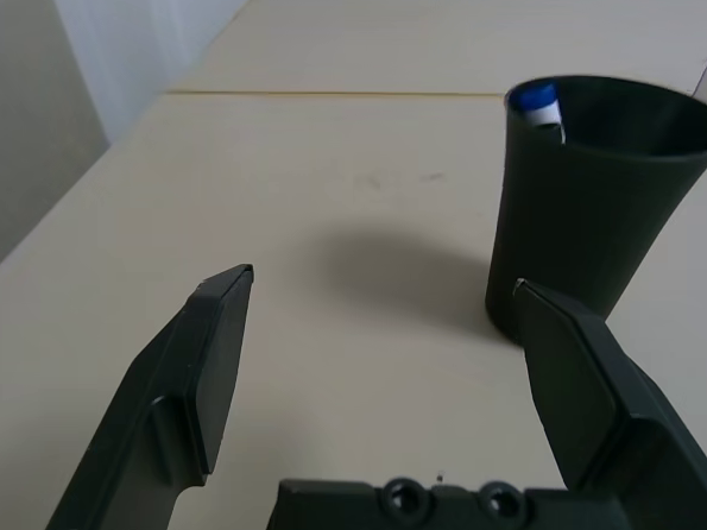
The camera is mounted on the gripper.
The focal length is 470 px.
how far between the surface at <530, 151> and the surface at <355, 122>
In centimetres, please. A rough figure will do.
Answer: 29cm
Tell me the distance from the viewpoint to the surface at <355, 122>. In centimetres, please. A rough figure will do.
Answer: 45cm
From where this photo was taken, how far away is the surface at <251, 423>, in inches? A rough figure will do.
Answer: 9in
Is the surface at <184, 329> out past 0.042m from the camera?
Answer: yes
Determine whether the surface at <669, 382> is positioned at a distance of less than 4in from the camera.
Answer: no
